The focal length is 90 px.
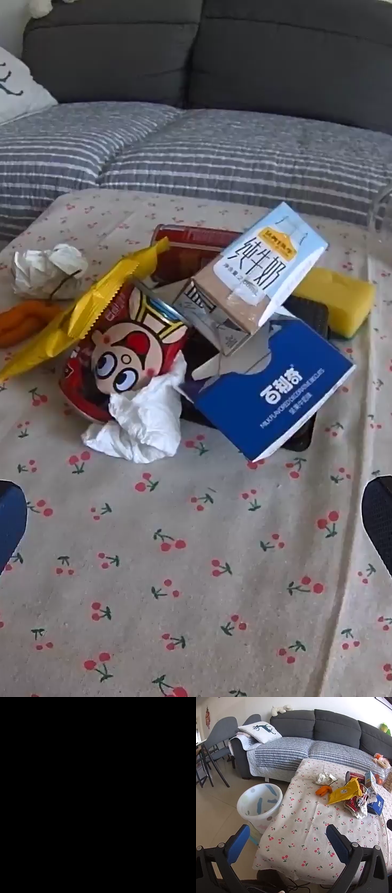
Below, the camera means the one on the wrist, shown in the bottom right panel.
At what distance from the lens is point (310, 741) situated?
33.27 inches

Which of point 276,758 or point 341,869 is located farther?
point 276,758

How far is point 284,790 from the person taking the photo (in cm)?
81.4

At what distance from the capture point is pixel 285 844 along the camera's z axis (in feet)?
0.63

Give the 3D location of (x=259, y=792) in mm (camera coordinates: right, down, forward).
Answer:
(-157, -14, 407)

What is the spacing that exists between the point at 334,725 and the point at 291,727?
19.22 inches

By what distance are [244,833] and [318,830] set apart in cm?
18.5

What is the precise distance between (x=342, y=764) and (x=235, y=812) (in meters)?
0.88

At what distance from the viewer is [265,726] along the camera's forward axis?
0.71m

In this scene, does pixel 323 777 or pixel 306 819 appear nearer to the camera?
pixel 306 819

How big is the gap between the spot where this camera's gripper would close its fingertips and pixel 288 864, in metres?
0.11

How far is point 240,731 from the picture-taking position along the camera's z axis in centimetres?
66.1

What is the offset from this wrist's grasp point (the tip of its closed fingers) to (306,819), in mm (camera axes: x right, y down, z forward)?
(42, 27, 114)

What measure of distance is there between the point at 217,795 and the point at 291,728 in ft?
3.76

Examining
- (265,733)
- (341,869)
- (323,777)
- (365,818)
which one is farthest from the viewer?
(265,733)

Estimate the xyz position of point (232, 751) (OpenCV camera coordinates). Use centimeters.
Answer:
(-63.8, -47.3, 74.0)

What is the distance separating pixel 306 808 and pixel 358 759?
56.9 centimetres

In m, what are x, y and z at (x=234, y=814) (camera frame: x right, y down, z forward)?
(-0.472, 0.153, 0.615)

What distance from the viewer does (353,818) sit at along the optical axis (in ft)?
0.80

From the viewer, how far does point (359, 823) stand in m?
0.23

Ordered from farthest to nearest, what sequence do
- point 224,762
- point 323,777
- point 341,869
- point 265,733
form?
1. point 224,762
2. point 265,733
3. point 323,777
4. point 341,869

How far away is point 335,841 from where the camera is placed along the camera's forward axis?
0.08m

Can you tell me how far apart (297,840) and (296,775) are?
29.1 centimetres

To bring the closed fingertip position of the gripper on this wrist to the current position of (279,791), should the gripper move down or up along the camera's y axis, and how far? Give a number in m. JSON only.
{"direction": "up", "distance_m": 0.053}

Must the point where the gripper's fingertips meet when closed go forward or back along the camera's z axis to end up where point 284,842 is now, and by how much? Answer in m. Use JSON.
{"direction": "forward", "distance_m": 0.067}

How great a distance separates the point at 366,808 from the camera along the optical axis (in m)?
0.22

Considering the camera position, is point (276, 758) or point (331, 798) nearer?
point (331, 798)
